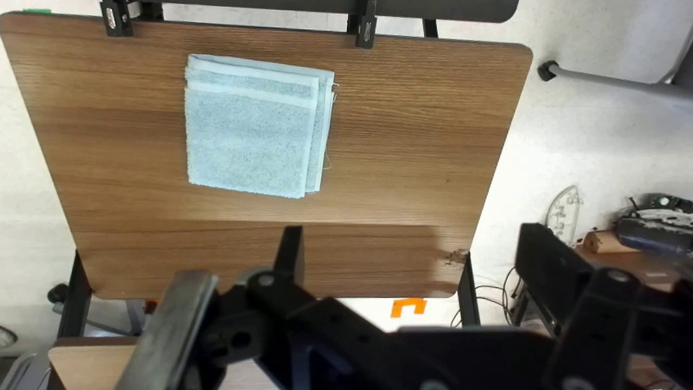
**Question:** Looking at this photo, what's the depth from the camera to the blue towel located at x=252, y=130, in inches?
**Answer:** 19.5 inches

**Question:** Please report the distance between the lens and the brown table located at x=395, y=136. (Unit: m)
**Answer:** 0.531 metres

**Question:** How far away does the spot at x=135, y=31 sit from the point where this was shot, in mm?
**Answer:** 446 millimetres

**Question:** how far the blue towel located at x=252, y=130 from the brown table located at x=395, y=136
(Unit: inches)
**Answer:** 7.3 inches

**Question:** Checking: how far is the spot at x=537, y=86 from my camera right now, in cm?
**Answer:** 125.2 centimetres

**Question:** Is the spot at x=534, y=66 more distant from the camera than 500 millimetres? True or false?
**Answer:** true

